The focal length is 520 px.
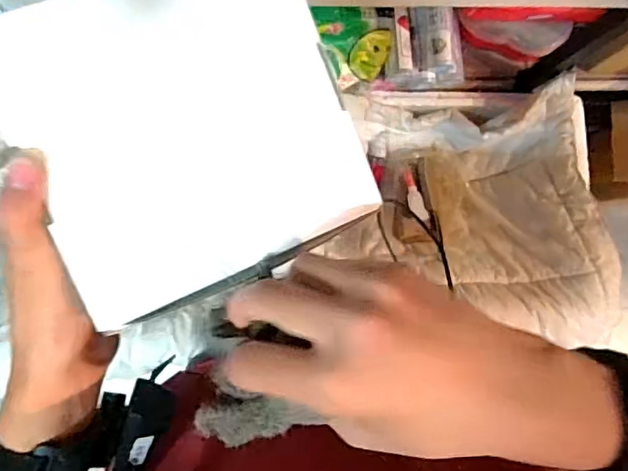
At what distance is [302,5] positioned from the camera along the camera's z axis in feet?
0.96

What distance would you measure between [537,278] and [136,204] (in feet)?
3.02

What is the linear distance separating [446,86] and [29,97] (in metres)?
0.88

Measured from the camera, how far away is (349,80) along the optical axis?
92.1 cm

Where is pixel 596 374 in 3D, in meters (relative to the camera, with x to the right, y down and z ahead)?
(0.134, 0.065, 0.246)

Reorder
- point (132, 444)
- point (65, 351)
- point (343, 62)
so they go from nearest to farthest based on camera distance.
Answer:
point (65, 351) → point (132, 444) → point (343, 62)

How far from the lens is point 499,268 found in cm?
104.7

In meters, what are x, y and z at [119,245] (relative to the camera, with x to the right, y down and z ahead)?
(-0.105, 0.004, 0.294)

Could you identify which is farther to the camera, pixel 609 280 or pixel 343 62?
pixel 609 280

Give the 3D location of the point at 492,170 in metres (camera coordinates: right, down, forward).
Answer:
(0.385, -0.142, 1.098)

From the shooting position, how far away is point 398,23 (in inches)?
36.49

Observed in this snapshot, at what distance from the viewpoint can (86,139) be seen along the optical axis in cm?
28.2

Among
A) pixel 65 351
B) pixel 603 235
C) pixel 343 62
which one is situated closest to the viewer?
pixel 65 351

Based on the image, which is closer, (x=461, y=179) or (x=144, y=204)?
(x=144, y=204)

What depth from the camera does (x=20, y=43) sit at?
0.869 ft

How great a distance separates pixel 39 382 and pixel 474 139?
871 mm

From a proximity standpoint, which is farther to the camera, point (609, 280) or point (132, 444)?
point (609, 280)

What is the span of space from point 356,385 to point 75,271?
0.16 m

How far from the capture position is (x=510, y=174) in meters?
1.11

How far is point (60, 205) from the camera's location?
27.8cm

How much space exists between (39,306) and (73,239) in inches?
1.70

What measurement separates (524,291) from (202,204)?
0.86m

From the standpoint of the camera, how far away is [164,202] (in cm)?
30.1
